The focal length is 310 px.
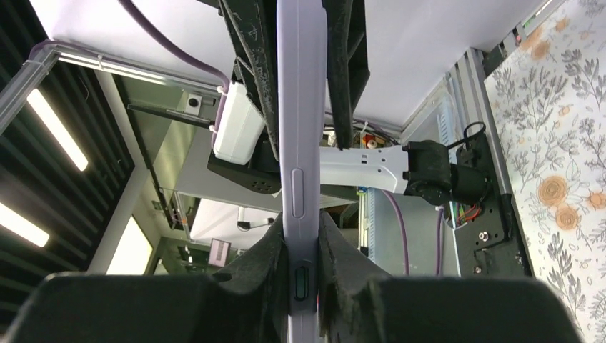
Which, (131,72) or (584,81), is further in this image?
(131,72)

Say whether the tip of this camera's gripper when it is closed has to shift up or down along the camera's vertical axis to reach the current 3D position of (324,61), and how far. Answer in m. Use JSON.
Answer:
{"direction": "up", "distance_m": 0.050}

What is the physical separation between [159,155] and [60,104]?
177.0 cm

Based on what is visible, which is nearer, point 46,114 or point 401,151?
point 401,151

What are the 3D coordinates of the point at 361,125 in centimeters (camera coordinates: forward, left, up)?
(85.6, -15.3, 13.7)

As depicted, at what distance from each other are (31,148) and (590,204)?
3.21 metres

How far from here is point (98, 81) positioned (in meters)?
2.96

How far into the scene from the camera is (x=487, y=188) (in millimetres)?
491

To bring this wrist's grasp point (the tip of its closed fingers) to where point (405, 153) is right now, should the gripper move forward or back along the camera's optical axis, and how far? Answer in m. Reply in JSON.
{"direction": "forward", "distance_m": 0.332}

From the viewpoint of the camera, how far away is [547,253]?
1.260 feet

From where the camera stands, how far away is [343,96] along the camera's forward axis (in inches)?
4.92

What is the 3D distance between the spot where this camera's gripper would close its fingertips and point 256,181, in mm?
353

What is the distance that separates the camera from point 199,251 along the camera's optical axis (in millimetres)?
4451

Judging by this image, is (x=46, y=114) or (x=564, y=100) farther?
(x=46, y=114)

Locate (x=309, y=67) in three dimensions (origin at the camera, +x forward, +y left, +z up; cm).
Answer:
(8.4, -0.1, 2.9)

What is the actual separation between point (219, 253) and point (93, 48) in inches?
107.91

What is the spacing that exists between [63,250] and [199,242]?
133.0 centimetres

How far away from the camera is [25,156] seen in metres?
2.34

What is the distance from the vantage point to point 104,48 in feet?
2.44

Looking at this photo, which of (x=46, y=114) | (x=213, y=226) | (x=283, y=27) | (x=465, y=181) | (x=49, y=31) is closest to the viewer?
(x=283, y=27)

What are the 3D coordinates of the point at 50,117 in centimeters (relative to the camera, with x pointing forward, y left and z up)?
(242.5, 203.0, 45.6)

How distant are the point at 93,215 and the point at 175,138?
1.29 meters

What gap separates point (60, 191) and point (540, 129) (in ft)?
11.73

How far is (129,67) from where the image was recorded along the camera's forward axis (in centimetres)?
76.1

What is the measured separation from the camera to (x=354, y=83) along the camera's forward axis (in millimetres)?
176

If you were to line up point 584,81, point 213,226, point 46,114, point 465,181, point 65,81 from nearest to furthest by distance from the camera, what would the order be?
point 584,81 < point 465,181 < point 46,114 < point 65,81 < point 213,226

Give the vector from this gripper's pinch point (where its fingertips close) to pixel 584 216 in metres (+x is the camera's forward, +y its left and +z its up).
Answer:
(0.202, -0.321, -0.030)
